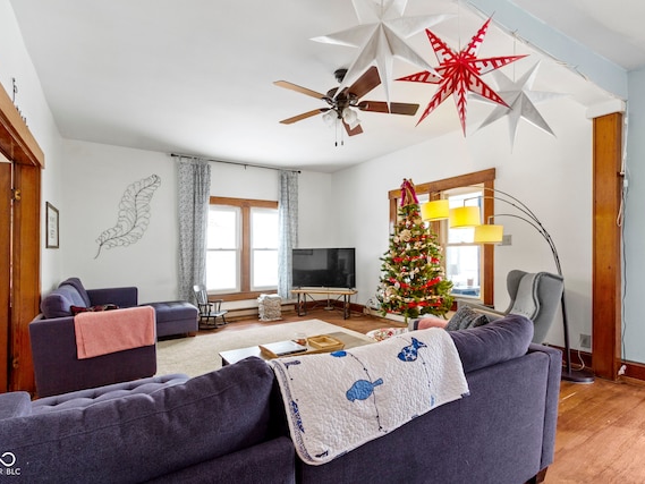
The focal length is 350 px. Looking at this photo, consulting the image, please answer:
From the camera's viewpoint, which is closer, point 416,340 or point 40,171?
point 416,340

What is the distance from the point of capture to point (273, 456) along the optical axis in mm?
920

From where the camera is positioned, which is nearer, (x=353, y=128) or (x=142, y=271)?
(x=353, y=128)

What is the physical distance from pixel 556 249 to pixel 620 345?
99 centimetres

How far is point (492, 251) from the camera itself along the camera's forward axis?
4.16 m

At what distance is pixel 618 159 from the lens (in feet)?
9.88

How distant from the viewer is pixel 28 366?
299 centimetres

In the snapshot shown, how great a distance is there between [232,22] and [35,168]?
214 centimetres

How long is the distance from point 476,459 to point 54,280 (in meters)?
4.58

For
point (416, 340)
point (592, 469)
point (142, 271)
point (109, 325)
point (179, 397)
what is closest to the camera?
point (179, 397)

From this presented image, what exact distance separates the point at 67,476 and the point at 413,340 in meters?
1.05

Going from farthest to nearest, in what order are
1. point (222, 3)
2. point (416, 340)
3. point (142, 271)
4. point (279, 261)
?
point (279, 261) → point (142, 271) → point (222, 3) → point (416, 340)

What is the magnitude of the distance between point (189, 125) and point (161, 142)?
962 mm

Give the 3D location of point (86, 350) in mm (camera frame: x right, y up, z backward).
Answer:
(-1820, -842, -2771)

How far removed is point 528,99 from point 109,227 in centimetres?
534

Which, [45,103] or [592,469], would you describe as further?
[45,103]

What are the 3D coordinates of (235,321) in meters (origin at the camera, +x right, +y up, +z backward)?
(-1.45, -1.32, -5.90)

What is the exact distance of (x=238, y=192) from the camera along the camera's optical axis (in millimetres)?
6203

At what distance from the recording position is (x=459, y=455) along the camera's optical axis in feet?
4.42

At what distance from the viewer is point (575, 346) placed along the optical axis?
340cm

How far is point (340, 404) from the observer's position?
1059mm

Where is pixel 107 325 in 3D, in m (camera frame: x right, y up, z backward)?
(-1.72, -0.67, -2.87)

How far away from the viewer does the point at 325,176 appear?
7090 millimetres
